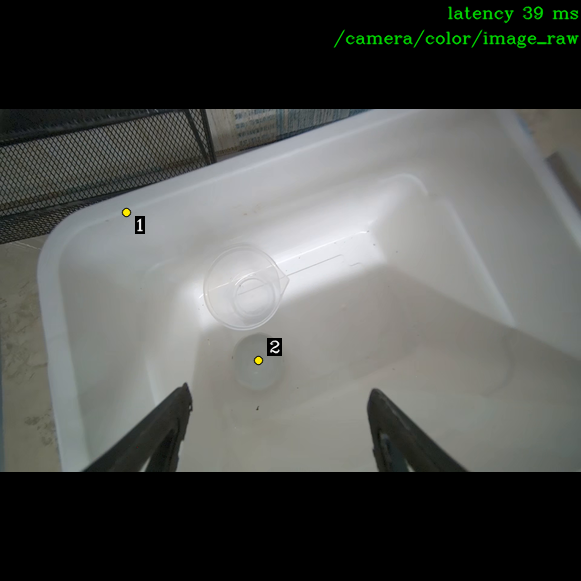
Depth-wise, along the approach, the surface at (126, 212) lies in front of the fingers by 7.9 centimeters.
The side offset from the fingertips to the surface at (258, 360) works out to 2.4 centimeters left.
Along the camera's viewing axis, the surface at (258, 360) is 25.5 centimeters out.
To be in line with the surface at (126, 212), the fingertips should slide 9.8 centimeters left.
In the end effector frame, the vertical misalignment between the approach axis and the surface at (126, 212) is 6.7 centimeters up.
